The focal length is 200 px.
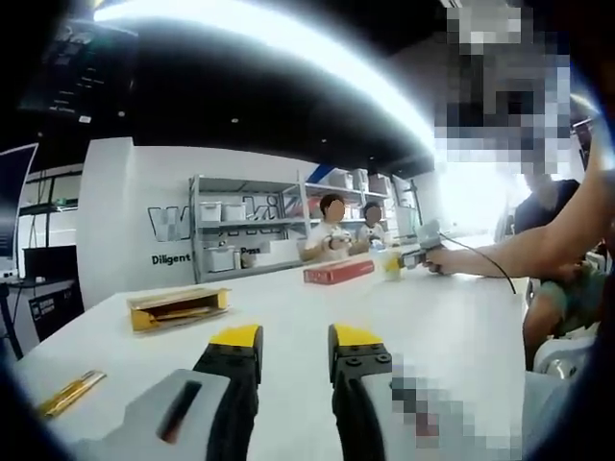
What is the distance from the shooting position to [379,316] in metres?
0.313

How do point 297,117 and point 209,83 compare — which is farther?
point 297,117

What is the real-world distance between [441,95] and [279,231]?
3.600 m

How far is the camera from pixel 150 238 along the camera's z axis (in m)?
2.032

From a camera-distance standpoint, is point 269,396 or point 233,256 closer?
point 269,396

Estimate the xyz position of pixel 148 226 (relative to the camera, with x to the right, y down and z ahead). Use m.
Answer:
(-1.932, -0.080, 2.030)

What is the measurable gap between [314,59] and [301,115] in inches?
39.23

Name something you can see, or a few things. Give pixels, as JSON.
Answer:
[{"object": "monitor", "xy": [14, 192]}]

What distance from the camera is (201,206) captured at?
203.2 centimetres

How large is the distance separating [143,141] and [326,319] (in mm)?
3197

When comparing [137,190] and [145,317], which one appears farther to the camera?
[137,190]

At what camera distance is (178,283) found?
2197 mm

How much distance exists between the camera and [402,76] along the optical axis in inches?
73.46

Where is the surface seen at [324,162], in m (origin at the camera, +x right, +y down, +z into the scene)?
(0.462, -1.464, 4.095)

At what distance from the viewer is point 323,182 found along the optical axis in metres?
4.126

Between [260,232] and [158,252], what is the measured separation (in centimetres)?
154.7

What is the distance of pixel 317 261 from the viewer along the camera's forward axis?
1.667 meters

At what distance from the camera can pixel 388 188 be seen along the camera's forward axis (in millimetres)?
4719
